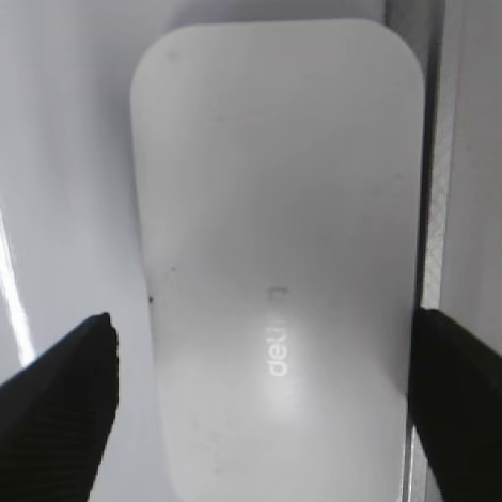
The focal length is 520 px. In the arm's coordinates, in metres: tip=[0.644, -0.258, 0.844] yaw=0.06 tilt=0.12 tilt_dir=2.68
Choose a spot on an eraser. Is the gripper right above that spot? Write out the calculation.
Eraser: pixel (280, 268)
Going straight down, the gripper lands at: (270, 286)
Error right in the picture: about 0.004 m
Error up in the picture: about 0.020 m
Picture right, in the arm's axes = (cos(yaw), sin(yaw)) = (cos(0.06), sin(0.06)) = (0.998, 0.060)
Picture up, in the arm's axes = (-sin(yaw), cos(yaw)) = (-0.060, 0.998)
Move = error right * picture right + error up * picture up = 0.004 * (0.998, 0.060) + 0.020 * (-0.060, 0.998) = (0.003, 0.020) m
Goal = tip + move = (0.644, -0.258) + (0.003, 0.020) = (0.647, -0.238) m
Distance to move = sqrt(0.003^2 + 0.020^2) = 0.02022 m
Lined up (within 0.02 m)? 0.02022 >= 0.02, so no
